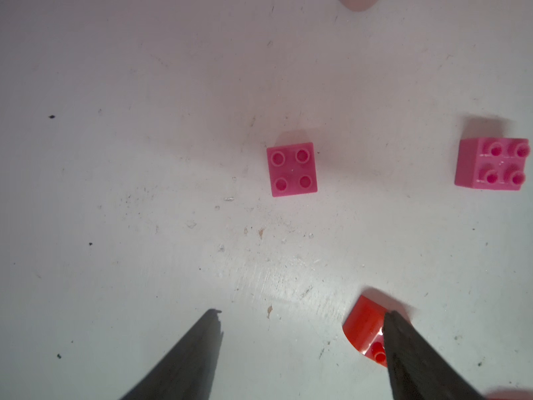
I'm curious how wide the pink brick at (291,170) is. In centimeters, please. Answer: 3.1 centimeters
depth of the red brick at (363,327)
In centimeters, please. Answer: 17.1 centimeters
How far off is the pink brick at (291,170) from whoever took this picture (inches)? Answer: 5.9 inches
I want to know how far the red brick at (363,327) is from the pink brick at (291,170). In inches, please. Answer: 4.9 inches
